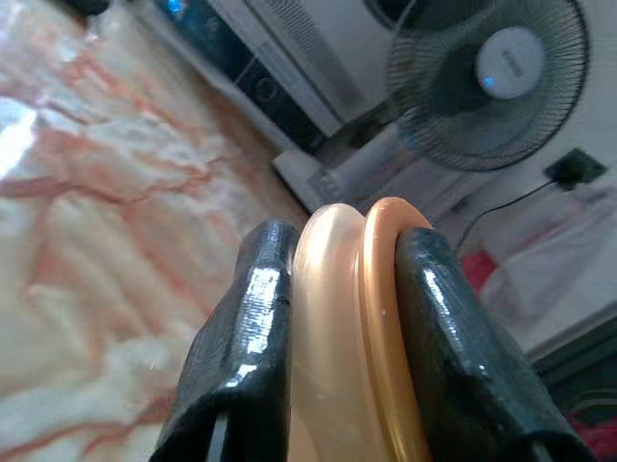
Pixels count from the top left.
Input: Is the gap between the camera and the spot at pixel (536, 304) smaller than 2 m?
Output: yes
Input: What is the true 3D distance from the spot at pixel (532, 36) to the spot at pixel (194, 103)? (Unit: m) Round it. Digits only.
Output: 0.55
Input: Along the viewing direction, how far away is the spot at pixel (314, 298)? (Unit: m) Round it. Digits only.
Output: 0.08
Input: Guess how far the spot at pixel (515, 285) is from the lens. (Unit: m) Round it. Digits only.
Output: 0.77
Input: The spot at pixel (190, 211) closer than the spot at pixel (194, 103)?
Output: yes
